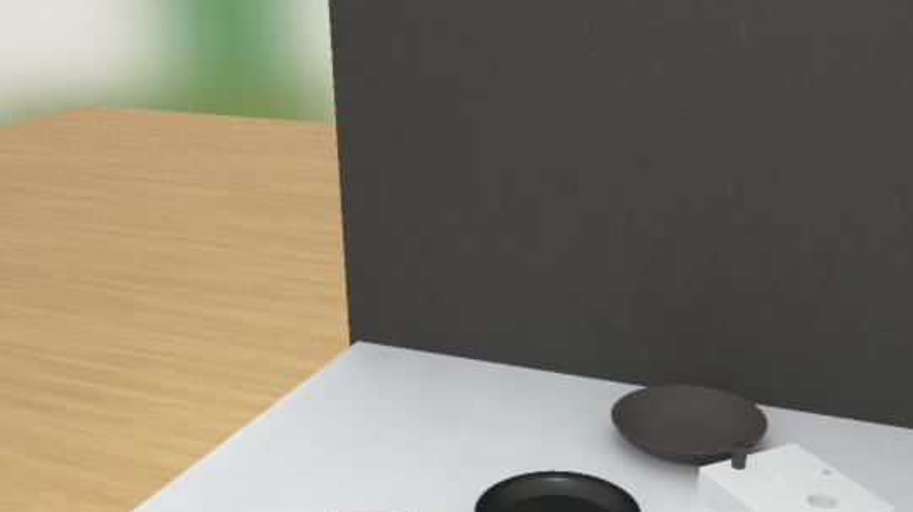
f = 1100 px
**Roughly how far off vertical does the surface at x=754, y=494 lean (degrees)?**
89°

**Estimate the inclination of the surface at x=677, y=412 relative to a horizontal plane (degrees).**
35°

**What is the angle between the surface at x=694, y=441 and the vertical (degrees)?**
90°

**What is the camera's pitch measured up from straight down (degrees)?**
72°

